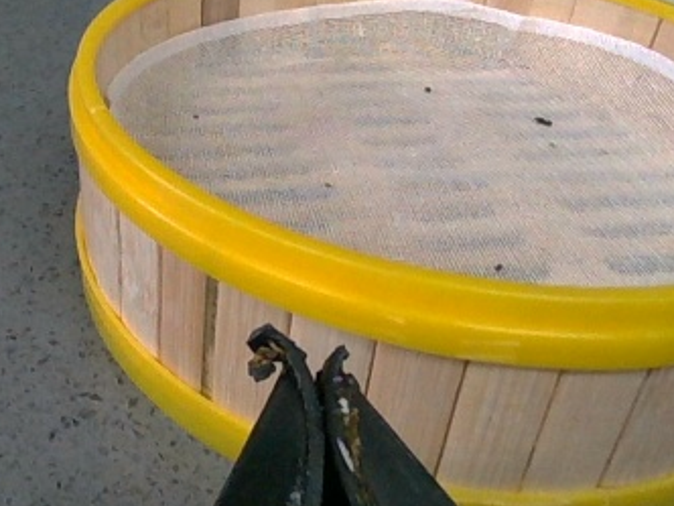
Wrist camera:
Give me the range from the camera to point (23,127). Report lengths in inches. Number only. 12
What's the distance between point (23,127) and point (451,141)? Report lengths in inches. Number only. 6
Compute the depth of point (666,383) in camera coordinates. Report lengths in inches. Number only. 7
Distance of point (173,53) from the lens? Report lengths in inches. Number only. 11
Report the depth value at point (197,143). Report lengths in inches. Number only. 10
